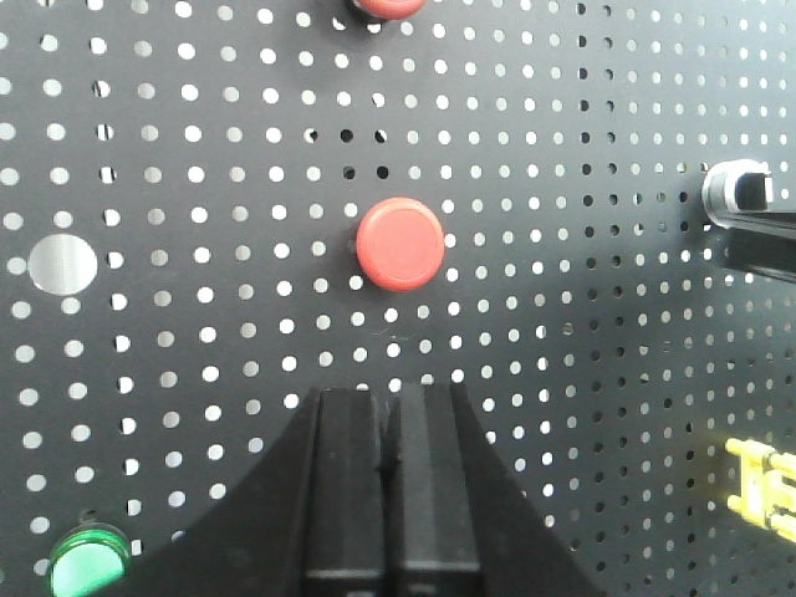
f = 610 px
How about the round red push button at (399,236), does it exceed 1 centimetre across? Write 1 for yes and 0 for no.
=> 1
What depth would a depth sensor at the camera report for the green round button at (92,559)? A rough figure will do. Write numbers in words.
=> twenty-two centimetres
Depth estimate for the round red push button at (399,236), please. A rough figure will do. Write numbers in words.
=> twenty-five centimetres
